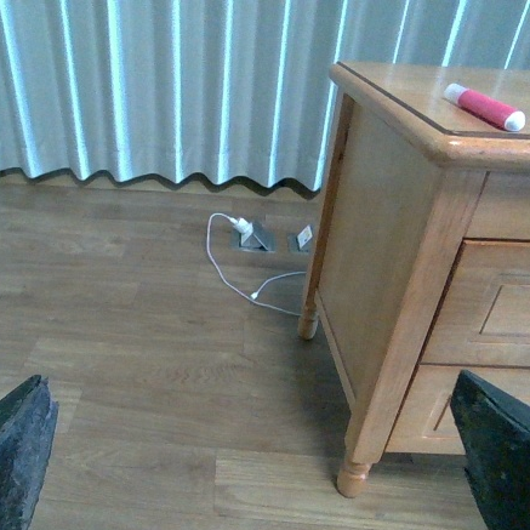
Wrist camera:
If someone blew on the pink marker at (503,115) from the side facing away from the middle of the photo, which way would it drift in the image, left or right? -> Left
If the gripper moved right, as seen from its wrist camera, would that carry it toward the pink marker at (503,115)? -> Yes
